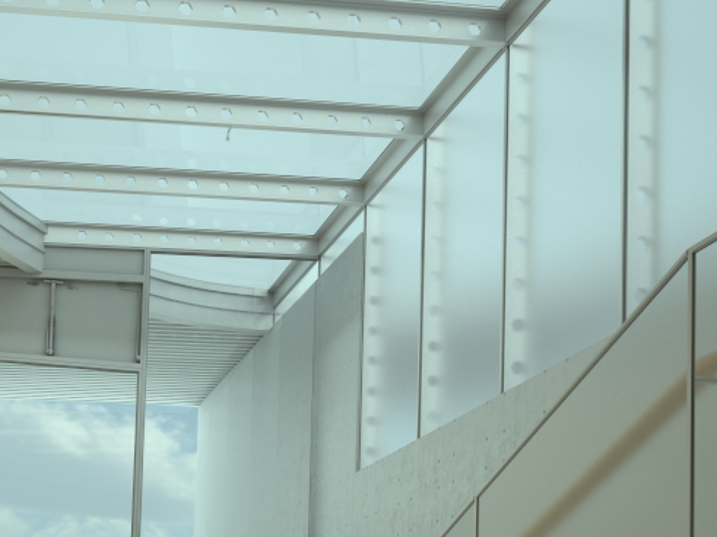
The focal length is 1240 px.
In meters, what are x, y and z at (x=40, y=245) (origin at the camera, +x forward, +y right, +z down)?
(13.49, -3.39, -0.25)

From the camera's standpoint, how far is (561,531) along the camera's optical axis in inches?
168

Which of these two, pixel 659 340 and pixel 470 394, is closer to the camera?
pixel 659 340

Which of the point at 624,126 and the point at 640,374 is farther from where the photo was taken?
the point at 624,126

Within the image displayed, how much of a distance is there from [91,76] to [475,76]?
299cm

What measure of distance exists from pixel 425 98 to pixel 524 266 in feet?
8.82

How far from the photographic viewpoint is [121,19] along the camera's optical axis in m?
9.02

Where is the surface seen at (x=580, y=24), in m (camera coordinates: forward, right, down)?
(8.65, 1.37, -1.46)

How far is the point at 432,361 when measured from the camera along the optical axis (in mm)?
10438

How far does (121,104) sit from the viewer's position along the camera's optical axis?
35.0 feet

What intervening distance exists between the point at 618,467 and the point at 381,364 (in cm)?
783

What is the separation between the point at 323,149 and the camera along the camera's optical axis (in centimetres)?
1209

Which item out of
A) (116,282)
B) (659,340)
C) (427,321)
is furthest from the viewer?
(116,282)

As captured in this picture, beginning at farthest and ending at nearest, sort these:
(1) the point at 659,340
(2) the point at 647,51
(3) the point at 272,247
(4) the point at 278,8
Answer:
(3) the point at 272,247 → (4) the point at 278,8 → (2) the point at 647,51 → (1) the point at 659,340

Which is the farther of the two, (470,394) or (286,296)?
(286,296)

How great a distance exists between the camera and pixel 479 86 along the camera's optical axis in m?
10.3

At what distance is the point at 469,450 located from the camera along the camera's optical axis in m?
9.31

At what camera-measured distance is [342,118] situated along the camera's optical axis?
1118 centimetres

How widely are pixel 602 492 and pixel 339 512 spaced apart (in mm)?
8589

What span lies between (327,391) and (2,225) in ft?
12.3

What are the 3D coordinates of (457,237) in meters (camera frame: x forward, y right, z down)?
(10.27, 0.77, -0.21)

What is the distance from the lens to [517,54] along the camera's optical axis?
31.5ft

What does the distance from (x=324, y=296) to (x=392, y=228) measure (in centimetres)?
216
